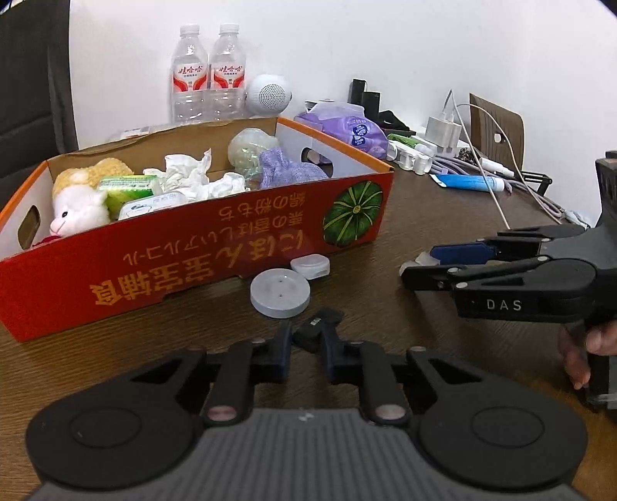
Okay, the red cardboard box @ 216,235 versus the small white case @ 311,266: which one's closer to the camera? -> The red cardboard box.
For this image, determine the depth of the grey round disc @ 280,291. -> 18.7 cm.
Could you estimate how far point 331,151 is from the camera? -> 28.7 cm.
